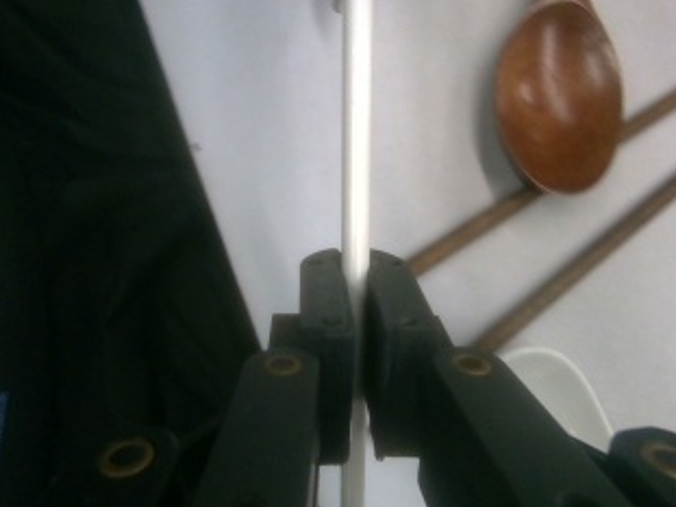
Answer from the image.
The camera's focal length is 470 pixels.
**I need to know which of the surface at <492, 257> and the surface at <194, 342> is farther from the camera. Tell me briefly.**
The surface at <194, 342>, it's more distant.

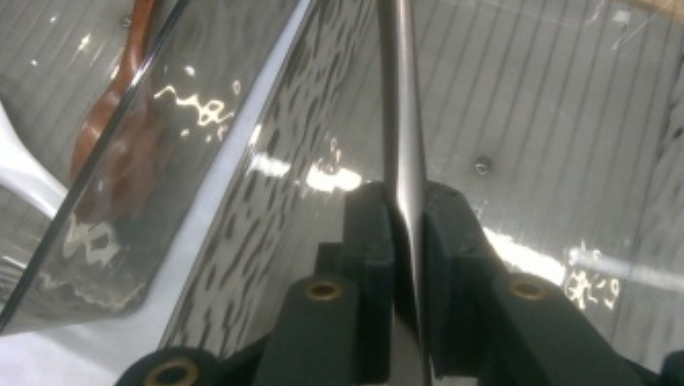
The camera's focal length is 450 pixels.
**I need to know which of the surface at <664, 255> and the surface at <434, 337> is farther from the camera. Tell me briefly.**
The surface at <664, 255>, it's more distant.

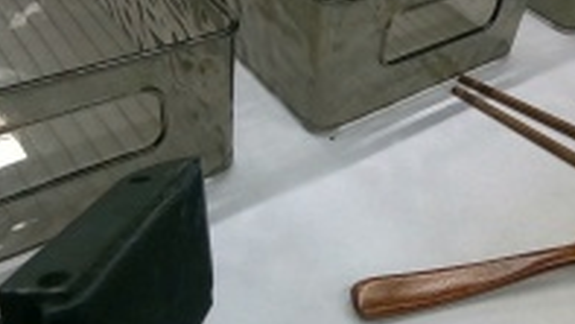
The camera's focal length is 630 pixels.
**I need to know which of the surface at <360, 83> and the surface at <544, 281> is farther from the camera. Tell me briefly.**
The surface at <360, 83>, it's more distant.

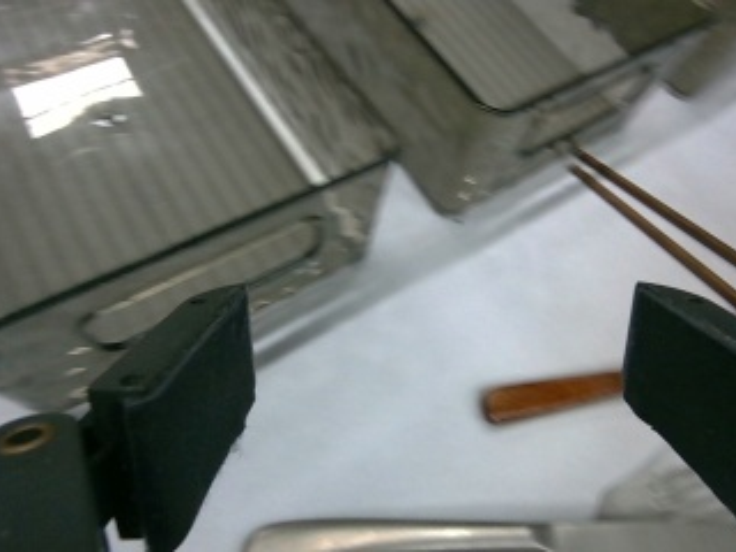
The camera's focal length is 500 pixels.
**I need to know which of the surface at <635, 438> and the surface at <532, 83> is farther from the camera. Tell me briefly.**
The surface at <532, 83>, it's more distant.

